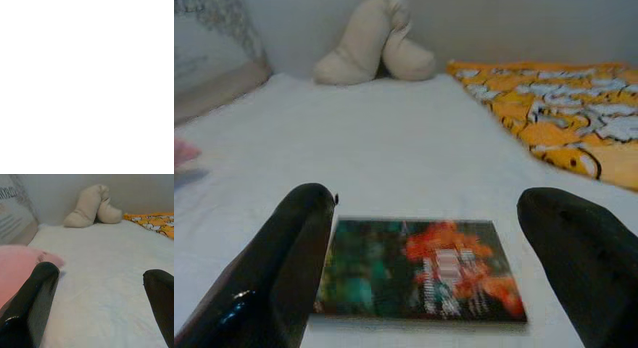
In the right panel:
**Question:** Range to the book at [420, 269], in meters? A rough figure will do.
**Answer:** 0.32 m or so.

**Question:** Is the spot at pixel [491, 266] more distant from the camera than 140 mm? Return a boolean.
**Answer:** true

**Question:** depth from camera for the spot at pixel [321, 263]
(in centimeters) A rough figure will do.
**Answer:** It's roughly 9 cm from the lens.

